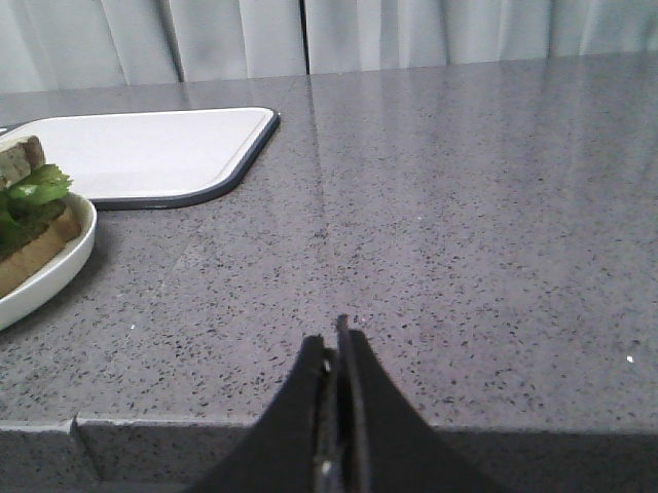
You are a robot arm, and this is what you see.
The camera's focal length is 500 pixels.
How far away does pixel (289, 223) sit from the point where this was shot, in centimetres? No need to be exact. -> 34
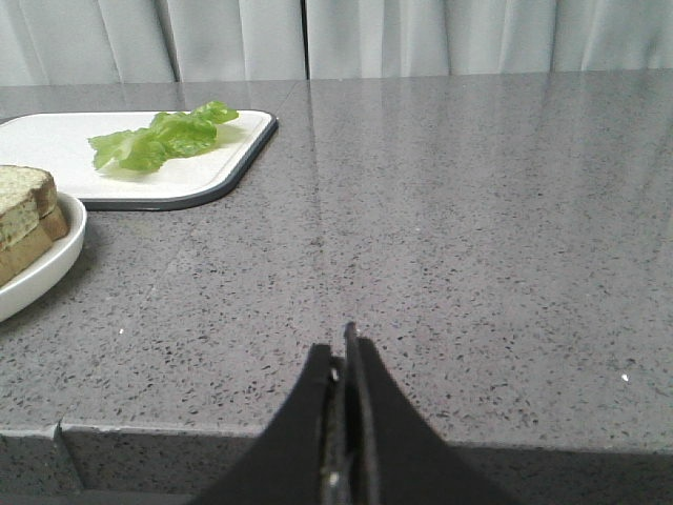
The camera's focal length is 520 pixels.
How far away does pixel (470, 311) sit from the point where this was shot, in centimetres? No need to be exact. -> 25
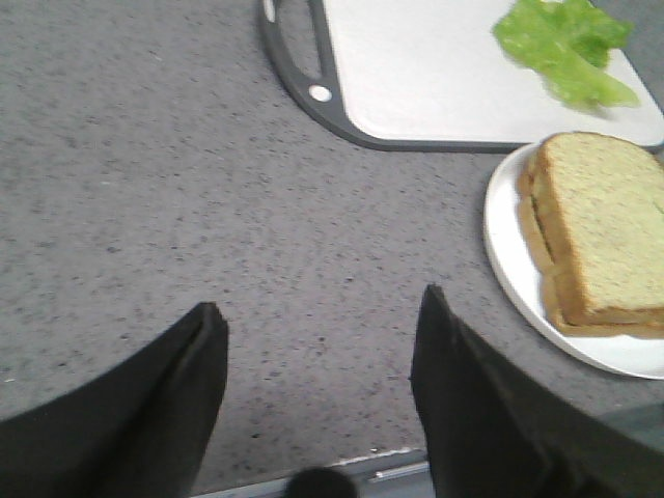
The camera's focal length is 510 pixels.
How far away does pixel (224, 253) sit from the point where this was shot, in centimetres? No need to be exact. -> 30
